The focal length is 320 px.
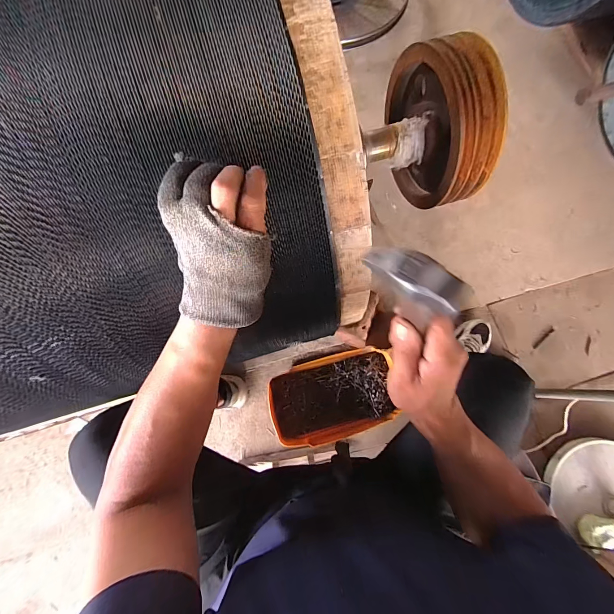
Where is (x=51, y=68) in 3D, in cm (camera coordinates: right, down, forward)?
(-22.3, -20.8, 27.8)

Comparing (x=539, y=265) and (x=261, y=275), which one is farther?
(x=539, y=265)

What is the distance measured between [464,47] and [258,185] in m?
0.49

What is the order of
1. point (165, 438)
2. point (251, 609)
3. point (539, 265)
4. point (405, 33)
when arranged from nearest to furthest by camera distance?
1. point (251, 609)
2. point (165, 438)
3. point (539, 265)
4. point (405, 33)

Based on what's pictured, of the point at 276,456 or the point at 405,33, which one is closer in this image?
the point at 276,456

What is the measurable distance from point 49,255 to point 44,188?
0.203 feet

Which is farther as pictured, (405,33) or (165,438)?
(405,33)

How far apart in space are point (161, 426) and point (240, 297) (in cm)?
14.9

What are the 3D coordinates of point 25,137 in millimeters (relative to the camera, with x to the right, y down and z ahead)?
(-244, -147, 276)

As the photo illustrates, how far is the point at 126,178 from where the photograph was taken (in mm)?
295

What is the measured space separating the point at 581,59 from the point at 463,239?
0.79m

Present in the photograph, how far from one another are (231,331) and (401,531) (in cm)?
27.3

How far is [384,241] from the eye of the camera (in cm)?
101.3

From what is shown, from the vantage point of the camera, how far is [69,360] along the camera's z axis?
14.89 inches

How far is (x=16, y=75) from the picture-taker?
0.27 m

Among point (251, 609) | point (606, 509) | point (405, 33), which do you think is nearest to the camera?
point (251, 609)

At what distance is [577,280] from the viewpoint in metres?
0.98

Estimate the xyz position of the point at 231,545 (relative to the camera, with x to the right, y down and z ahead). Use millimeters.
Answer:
(-108, 340, 454)

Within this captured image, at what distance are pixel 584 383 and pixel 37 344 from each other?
1270mm

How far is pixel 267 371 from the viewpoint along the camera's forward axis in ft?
3.13

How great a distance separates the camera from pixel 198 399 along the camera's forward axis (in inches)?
12.89

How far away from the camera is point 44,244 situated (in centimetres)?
30.0

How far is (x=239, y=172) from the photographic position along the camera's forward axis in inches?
10.50
